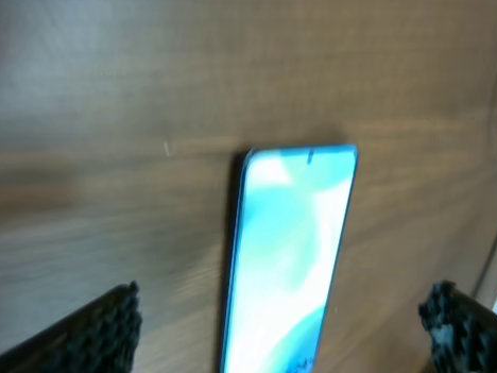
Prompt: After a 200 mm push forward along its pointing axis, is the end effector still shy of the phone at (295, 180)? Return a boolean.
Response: False

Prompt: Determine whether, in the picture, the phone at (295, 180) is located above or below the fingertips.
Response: In the picture, the phone at (295, 180) is above the fingertips.

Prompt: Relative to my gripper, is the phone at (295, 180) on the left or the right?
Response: For the phone at (295, 180), it's right.

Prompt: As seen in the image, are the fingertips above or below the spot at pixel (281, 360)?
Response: In the image, the fingertips are above the spot at pixel (281, 360).

